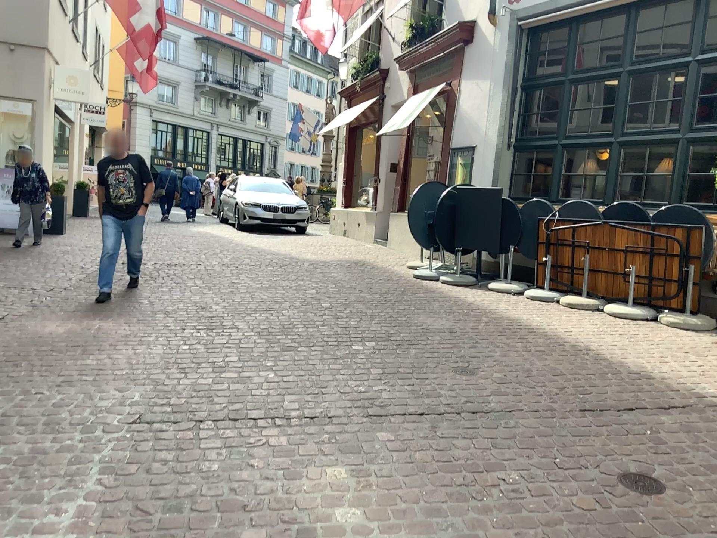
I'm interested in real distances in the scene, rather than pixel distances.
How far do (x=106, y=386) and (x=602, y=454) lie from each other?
2.65 m

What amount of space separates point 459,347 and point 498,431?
148 centimetres

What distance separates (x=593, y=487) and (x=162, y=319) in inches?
140

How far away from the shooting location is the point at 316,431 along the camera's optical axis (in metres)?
2.94

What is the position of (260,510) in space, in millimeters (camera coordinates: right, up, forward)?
(-350, -913, 2264)

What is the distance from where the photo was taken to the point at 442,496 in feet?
7.82

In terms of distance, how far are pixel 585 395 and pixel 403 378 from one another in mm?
1082

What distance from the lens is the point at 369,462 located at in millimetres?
2648

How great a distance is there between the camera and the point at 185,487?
7.87 feet

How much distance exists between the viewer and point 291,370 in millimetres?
3834

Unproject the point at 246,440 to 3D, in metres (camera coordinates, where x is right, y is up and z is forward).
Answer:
(-0.50, -0.81, 2.83)

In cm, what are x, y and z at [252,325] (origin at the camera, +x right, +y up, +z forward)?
(-82, -45, 487)

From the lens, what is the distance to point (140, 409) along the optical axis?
3123 millimetres

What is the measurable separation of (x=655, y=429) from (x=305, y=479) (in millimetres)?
1853

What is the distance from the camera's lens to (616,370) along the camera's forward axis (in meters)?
4.00

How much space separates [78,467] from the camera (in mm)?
2521

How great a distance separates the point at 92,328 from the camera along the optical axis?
4.57 metres
